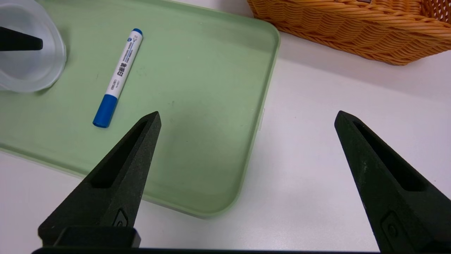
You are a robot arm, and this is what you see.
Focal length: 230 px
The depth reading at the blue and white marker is 26.5 centimetres.
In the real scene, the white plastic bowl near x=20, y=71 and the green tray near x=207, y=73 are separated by 21.6 centimetres, point to point.
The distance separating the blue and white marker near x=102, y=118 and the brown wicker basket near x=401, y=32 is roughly 34.3 centimetres.
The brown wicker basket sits 24.1 centimetres from the camera.
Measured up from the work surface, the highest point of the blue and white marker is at 1.9 centimetres.
